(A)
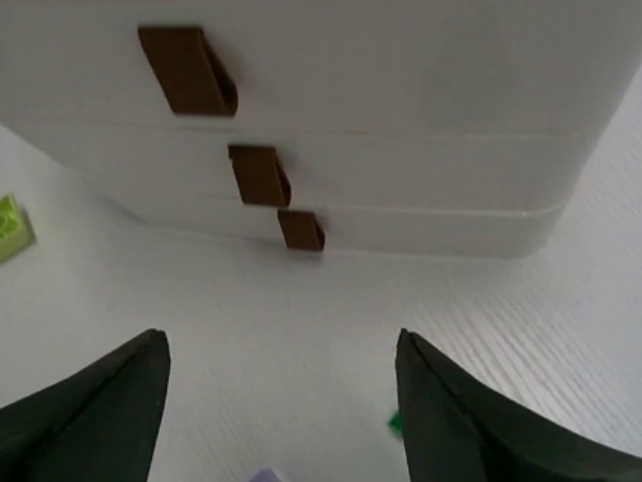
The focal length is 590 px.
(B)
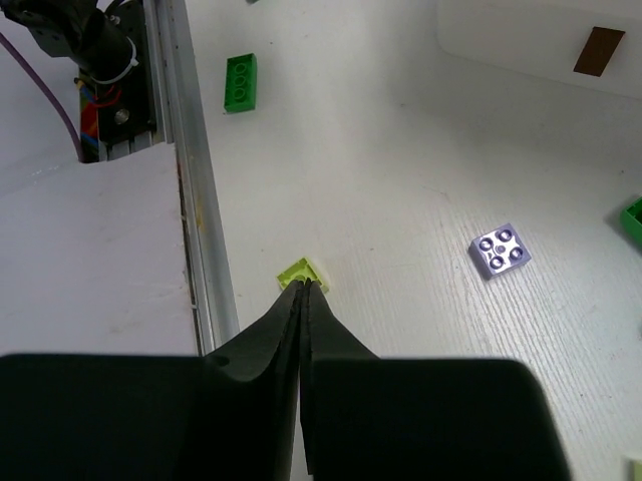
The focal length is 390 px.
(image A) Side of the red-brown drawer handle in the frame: left.
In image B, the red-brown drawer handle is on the right.
